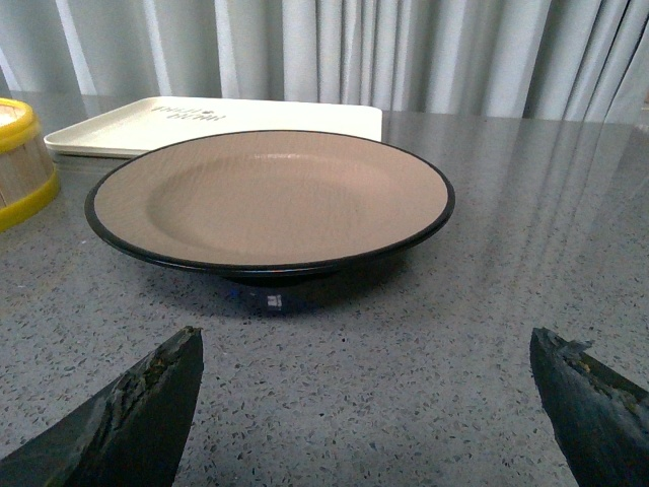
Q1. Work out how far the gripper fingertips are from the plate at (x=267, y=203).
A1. 0.212 m

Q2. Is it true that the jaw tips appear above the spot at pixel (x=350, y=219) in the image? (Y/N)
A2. N

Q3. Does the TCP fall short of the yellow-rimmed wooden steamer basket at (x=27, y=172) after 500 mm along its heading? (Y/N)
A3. N

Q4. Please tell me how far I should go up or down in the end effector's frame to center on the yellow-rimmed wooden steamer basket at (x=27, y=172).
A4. 0.037 m down

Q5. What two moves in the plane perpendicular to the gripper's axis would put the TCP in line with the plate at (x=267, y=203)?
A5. 0.051 m left; 0.051 m down

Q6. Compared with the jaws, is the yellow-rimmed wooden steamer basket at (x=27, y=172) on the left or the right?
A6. left

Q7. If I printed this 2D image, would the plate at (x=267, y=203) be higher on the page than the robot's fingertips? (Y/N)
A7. Y

